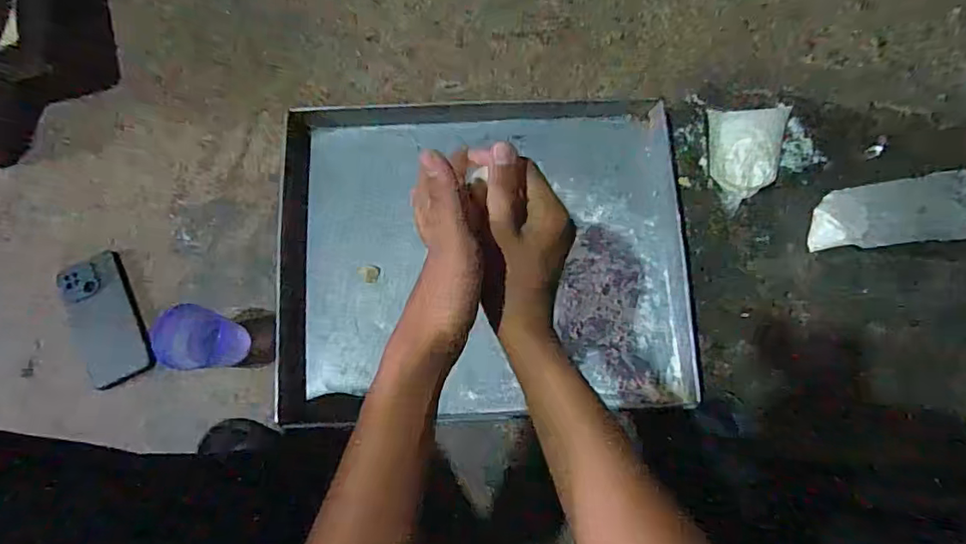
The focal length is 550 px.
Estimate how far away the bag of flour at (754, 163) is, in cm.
75.9
